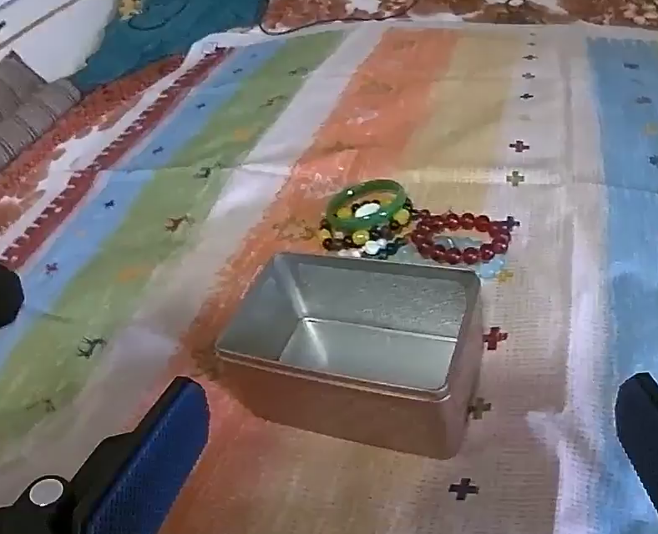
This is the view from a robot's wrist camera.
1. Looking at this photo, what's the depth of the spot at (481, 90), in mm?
approx. 578 millimetres
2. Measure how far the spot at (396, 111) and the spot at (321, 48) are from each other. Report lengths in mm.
approx. 262 millimetres
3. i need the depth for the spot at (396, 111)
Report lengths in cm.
approx. 58.2 centimetres
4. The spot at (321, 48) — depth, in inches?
approx. 30.2 inches
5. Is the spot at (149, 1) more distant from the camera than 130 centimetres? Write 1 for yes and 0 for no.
0
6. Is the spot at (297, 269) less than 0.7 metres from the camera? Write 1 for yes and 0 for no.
1
